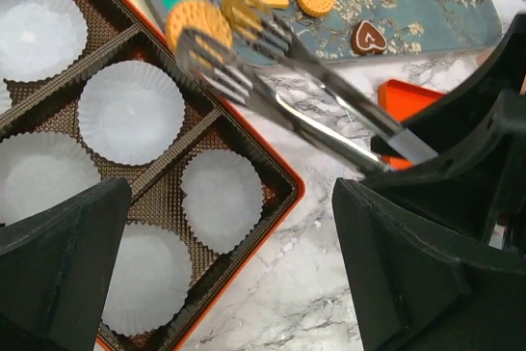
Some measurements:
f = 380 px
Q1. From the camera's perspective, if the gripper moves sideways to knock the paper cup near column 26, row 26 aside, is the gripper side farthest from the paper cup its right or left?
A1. right

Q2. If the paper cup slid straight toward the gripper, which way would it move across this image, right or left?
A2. right

